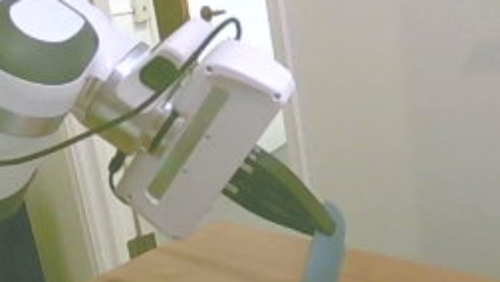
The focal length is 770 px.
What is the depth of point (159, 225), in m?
0.700
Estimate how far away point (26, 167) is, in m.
0.579
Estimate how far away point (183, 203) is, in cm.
68.1
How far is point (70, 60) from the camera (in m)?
0.549
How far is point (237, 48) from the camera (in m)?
0.616
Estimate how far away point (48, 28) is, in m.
0.550
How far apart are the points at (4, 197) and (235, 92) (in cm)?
19.1
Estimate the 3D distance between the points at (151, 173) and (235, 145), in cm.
9.0
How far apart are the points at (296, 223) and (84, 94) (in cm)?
20.7
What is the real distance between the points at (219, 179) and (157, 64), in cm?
11.7
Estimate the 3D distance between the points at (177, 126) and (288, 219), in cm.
12.5
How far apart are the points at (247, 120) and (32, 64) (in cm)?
17.0
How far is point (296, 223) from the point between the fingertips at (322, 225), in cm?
2.4
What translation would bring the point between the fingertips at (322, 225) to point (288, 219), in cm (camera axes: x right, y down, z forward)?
-2.9, -0.6, -0.9
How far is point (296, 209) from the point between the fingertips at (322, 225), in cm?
3.1
